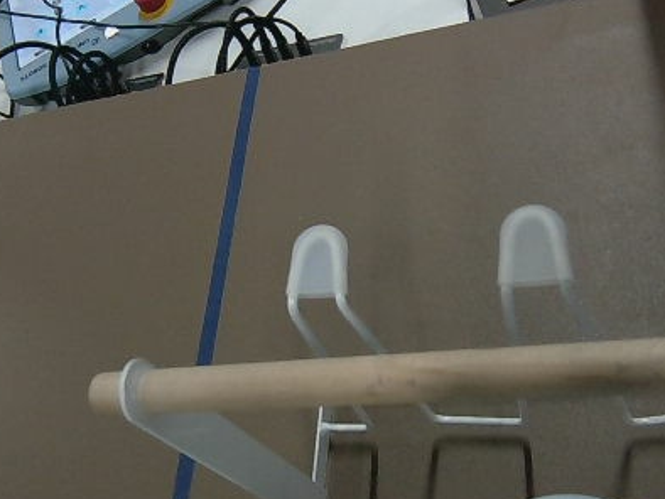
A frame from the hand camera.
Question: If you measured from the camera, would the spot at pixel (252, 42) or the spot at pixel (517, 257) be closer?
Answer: spot at pixel (517, 257)

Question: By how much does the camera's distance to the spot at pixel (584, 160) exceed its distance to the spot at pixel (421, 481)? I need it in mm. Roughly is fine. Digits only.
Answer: 65

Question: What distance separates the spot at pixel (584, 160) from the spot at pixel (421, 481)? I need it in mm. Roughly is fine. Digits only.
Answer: 192

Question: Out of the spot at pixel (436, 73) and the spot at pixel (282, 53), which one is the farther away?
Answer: spot at pixel (282, 53)

